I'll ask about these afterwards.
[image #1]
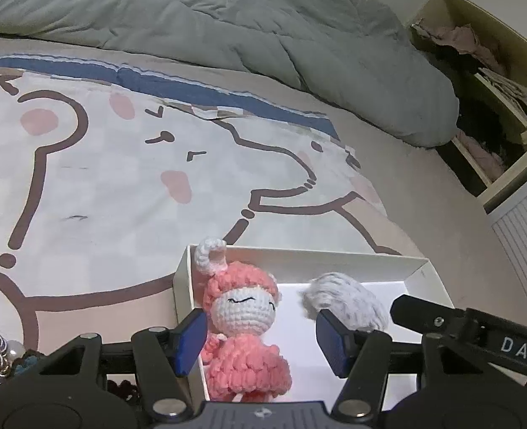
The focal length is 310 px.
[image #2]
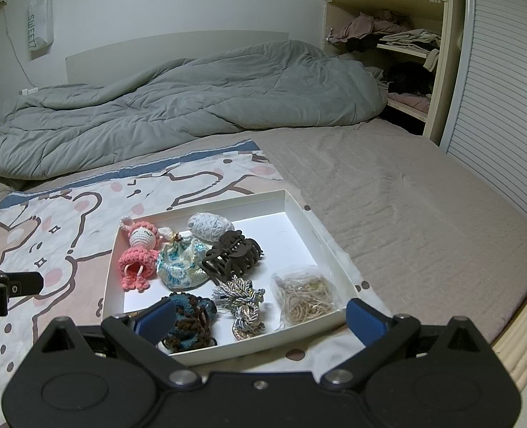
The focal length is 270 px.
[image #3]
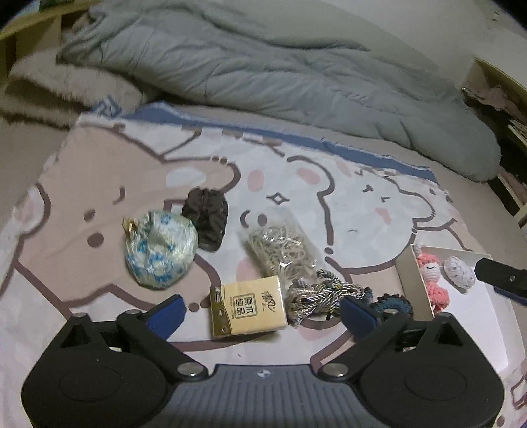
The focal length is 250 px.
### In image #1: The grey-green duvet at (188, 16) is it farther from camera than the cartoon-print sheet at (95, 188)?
Yes.

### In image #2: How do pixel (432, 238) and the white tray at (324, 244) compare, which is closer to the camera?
The white tray at (324, 244), by the look of it.

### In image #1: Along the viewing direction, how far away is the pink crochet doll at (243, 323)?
It's 19.9 cm away.

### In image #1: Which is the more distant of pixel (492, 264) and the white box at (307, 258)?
Pixel (492, 264) is further away.

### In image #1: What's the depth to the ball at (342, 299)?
The camera is 26.5 cm from the ball at (342, 299).

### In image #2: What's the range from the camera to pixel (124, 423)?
3.4 cm, roughly.

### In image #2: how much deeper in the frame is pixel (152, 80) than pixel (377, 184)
I'd say 36.6 cm.

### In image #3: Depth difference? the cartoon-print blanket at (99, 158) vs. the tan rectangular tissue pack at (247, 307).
The cartoon-print blanket at (99, 158) is 10.3 cm farther back.

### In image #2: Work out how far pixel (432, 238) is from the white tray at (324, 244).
Looks like 28.1 cm.

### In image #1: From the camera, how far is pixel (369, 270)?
Looks like 33.2 cm.

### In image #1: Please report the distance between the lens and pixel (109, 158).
28.0 cm.

